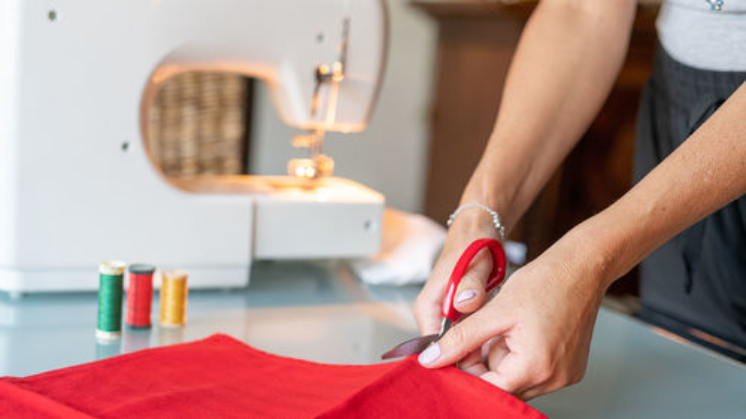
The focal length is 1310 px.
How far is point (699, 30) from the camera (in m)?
1.30
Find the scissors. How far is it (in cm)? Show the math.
Position in the image: (451, 295)
Edge pixels: (388, 358), (500, 245)
Apparent size = sqrt((500 - 388)**2 + (358 - 245)**2) = 159 px
Physical size ~ 13.8 cm
Distance = focal length * physical size / apparent size = 1310 * 13.8 / 159 = 113.7 cm
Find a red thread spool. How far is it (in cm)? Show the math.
Position in the image: (139, 295)
Edge pixels: (138, 327), (142, 266)
Apparent size = sqrt((142 - 138)**2 + (327 - 266)**2) = 61 px
Physical size ~ 6.0 cm
Distance = focal length * physical size / apparent size = 1310 * 6.0 / 61 = 128.9 cm
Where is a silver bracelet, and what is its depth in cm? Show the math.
Position in the image: (487, 209)
Edge pixels: (455, 210), (503, 225)
Apparent size = sqrt((503 - 455)**2 + (225 - 210)**2) = 50 px
Physical size ~ 4.7 cm
Distance = focal length * physical size / apparent size = 1310 * 4.7 / 50 = 123.1 cm
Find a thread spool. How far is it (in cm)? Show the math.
Position in the image: (109, 300)
Edge pixels: (108, 339), (112, 261)
Apparent size = sqrt((112 - 108)**2 + (339 - 261)**2) = 78 px
Physical size ~ 7.4 cm
Distance = focal length * physical size / apparent size = 1310 * 7.4 / 78 = 124.3 cm
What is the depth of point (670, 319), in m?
1.43
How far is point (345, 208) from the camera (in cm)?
155.2
